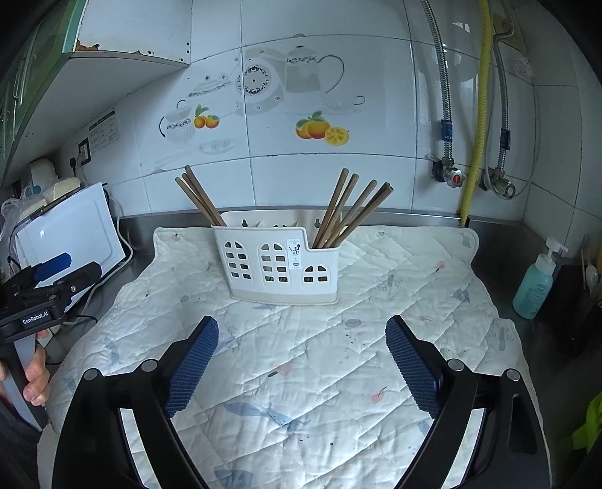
### the spot where the yellow hose located at (467, 204) is: what camera-relative move (left/right, up/down, forward/back) gets the white utensil holder located at (270, 265) there? In m, please.
right: 0.392, up: 0.122, forward: 0.032

### Looking at the gripper camera image, is the white utensil holder located at (270, 265) narrower than 0.1m? Answer yes or no.
no

